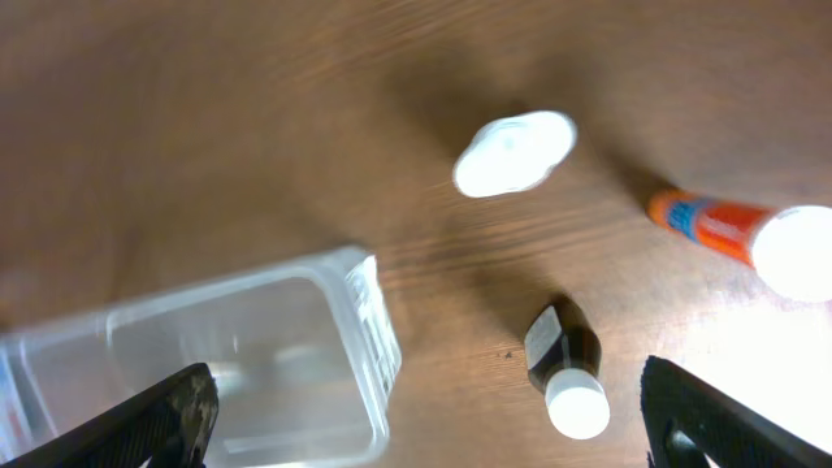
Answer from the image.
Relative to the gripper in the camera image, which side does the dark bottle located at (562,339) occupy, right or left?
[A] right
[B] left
[A]
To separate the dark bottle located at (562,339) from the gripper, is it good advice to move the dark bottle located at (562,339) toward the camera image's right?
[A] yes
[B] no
[A]
